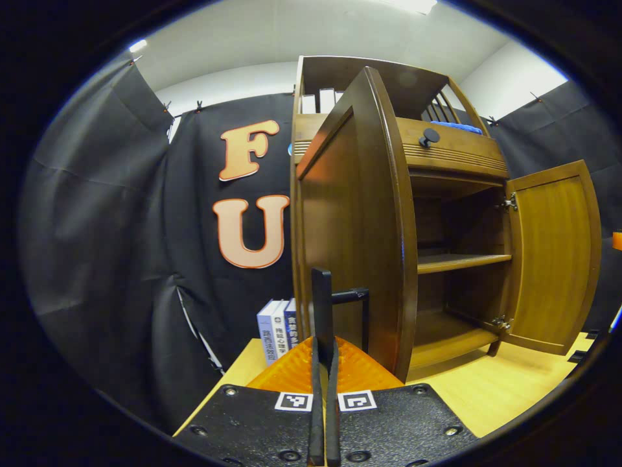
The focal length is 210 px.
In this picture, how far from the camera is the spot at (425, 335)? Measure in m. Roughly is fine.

Approximately 0.52 m.

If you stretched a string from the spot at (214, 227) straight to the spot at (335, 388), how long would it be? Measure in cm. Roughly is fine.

That's roughly 91 cm.

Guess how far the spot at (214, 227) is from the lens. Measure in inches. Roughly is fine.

I'd say 34 in.

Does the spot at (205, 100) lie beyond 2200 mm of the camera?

nope

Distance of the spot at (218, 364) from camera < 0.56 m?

nope

